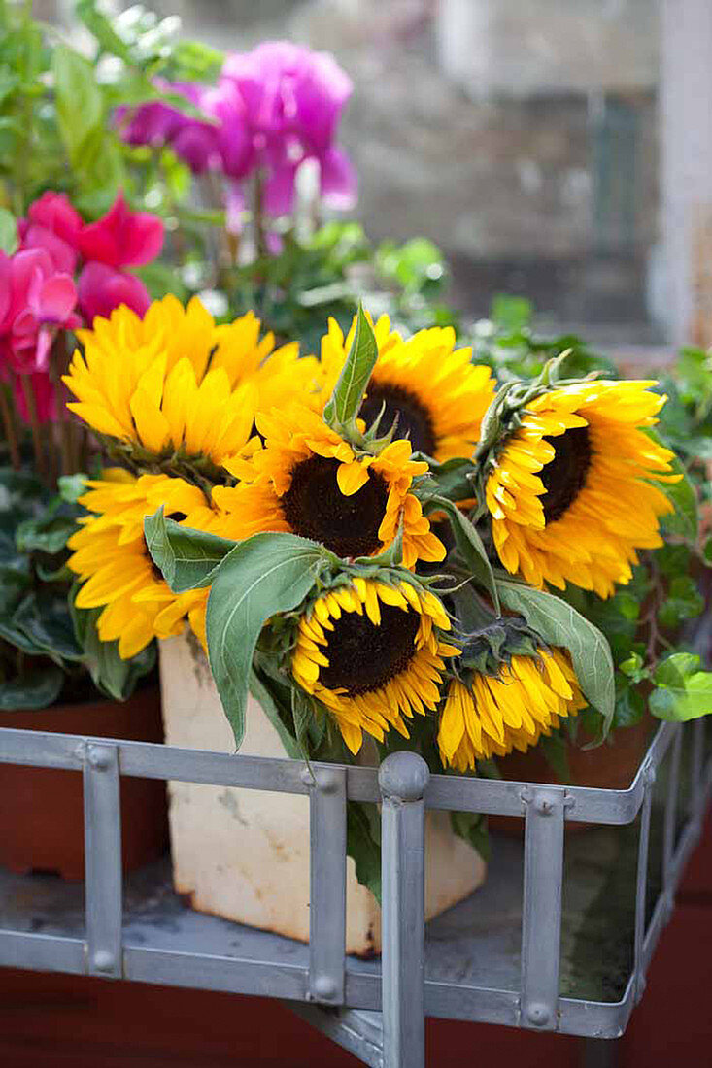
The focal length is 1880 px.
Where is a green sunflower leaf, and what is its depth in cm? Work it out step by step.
Position in the image: (251, 608)
Edge pixels: (235, 745), (283, 535)
Apparent span = √((283 − 235)² + (745 − 535)²) = 215 px
Physical span ≈ 10.1 cm
Depth = focal length × physical span ÷ apparent span = 1880 × 10.1 ÷ 215 = 88.3 cm
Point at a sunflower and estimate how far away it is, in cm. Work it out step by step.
Position in the image: (180, 380)
Edge pixels: (64, 377), (310, 377)
Apparent span = 310 − 64 = 246 px
Physical span ≈ 12.9 cm
Depth = focal length × physical span ÷ apparent span = 1880 × 12.9 ÷ 246 = 98.6 cm
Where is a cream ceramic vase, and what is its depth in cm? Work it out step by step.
Position in the image: (269, 825)
Edge pixels: (163, 723), (433, 916)
Apparent span = √((433 − 163)² + (916 − 723)²) = 332 px
Physical span ≈ 18.7 cm
Depth = focal length × physical span ÷ apparent span = 1880 × 18.7 ÷ 332 = 105.9 cm
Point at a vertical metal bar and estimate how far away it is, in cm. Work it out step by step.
Position in the image: (326, 884)
Edge pixels: (326, 1003), (330, 768)
Apparent span = √((330 − 326)² + (1003 − 768)²) = 235 px
Physical span ≈ 11.9 cm
Depth = focal length × physical span ÷ apparent span = 1880 × 11.9 ÷ 235 = 95.2 cm
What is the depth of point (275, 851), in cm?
105.5
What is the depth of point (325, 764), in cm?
94.1
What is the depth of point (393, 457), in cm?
90.3
